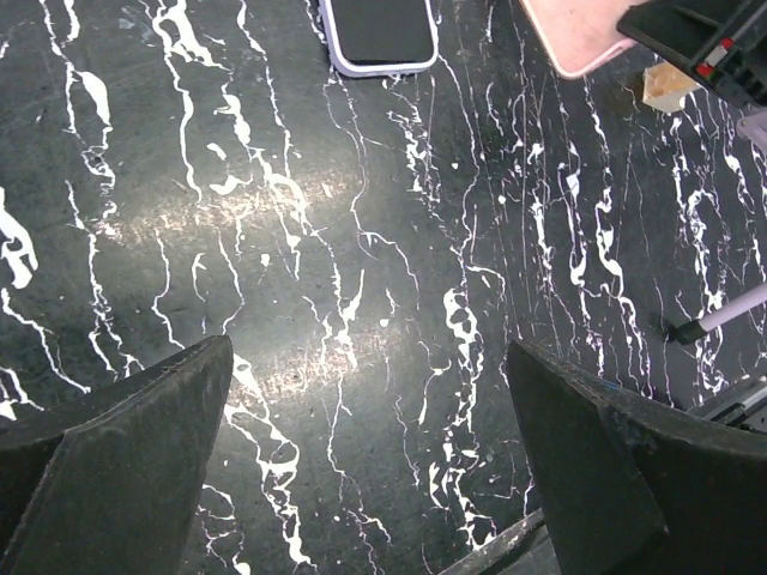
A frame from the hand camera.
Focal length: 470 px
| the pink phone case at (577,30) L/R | Right. |
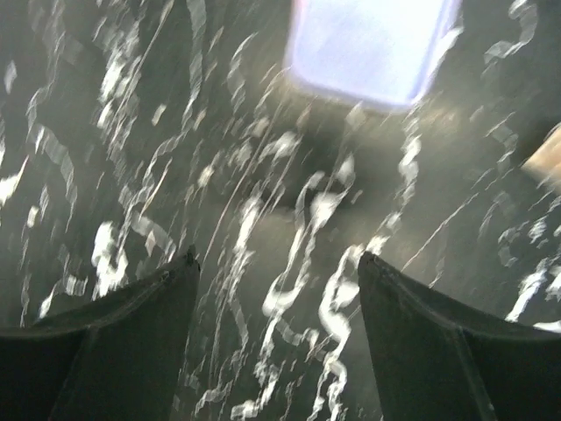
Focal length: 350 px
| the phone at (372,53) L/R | Right. |
